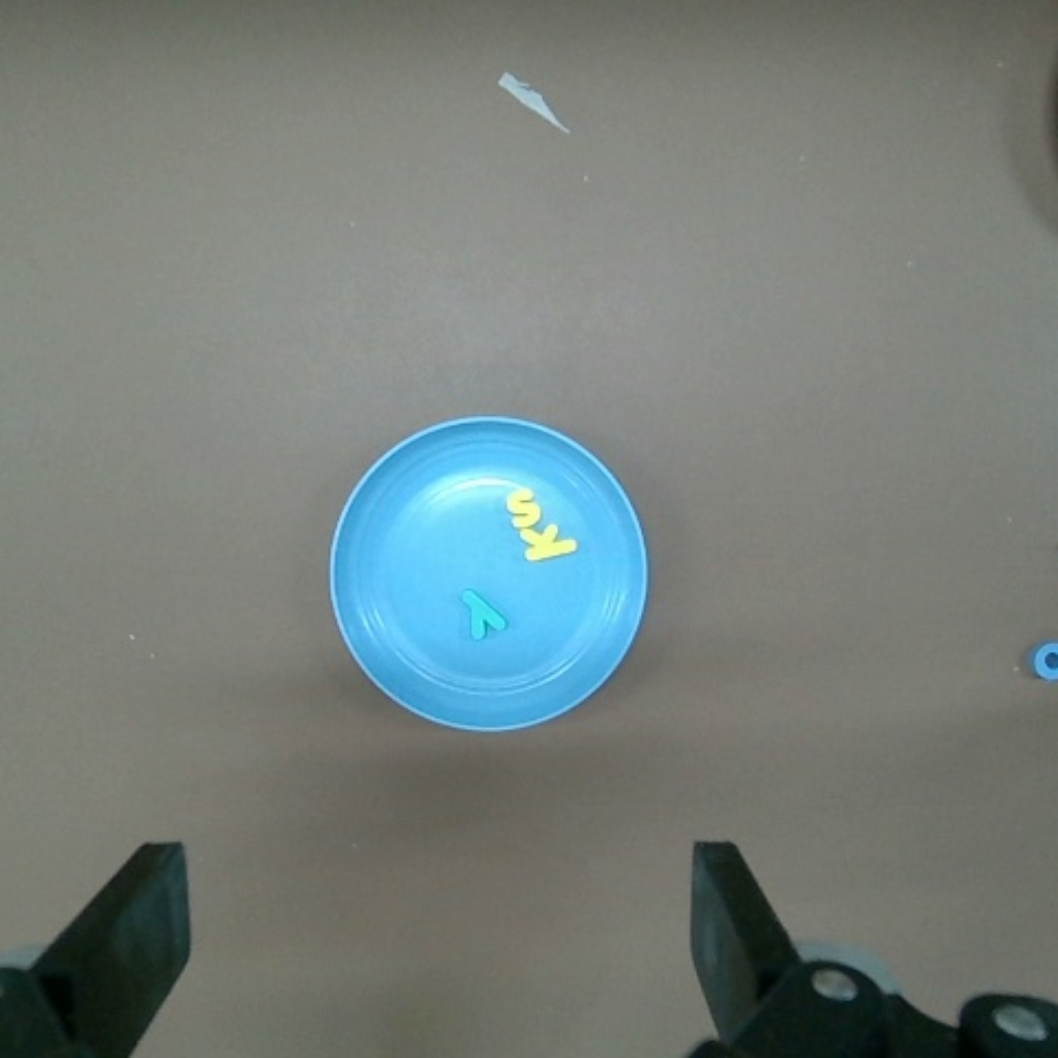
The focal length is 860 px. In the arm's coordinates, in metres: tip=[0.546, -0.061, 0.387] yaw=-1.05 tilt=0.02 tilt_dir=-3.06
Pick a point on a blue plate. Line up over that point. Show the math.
Blue plate: pixel (486, 541)
Where the gripper would land: (486, 571)
Gap right in the image ≈ 0.001 m
Gap up in the image ≈ 0.019 m
Image right, in the arm's axes = (cos(yaw), sin(yaw)) = (cos(-1.05), sin(-1.05)) = (0.498, -0.867)
Image up, in the arm's axes = (-sin(yaw), cos(yaw)) = (0.867, 0.498)
Move = gap right · image right + gap up · image up = 0.001 · (0.498, -0.867) + 0.019 · (0.867, 0.498) = (0.017, 0.009) m
Target = tip + move = (0.546, -0.061) + (0.017, 0.009) = (0.563, -0.052) m
Length of the move = √(0.017² + 0.009²) = 0.019 m
Already lined up (within 0.02 m)? 0.019 < 0.02, so yes
